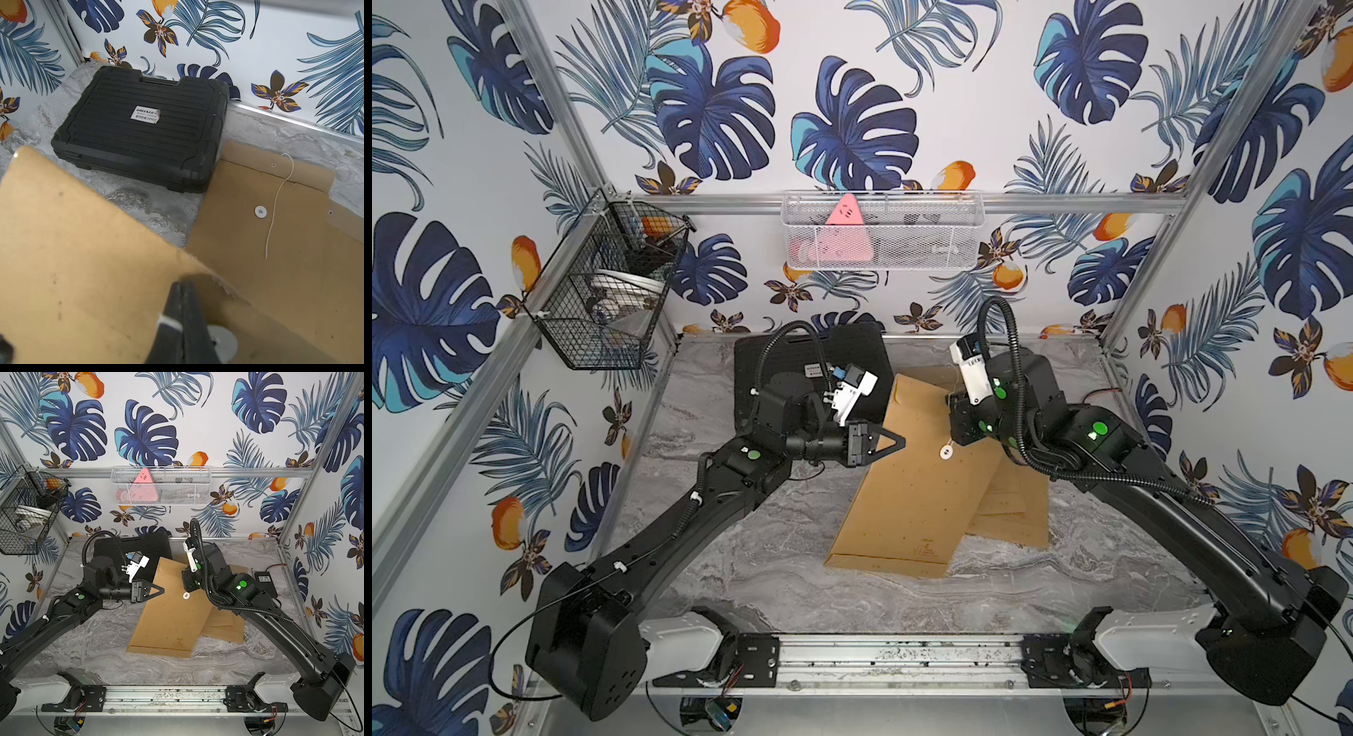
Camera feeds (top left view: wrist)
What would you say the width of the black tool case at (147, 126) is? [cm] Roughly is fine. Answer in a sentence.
Measured across, the black tool case at (147, 126) comes to 26 cm.
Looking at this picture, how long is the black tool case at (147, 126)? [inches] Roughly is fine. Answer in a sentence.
The length of the black tool case at (147, 126) is about 14 in.
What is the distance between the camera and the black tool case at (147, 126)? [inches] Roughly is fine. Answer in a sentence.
Relative to the camera, the black tool case at (147, 126) sits at a depth of 18 in.
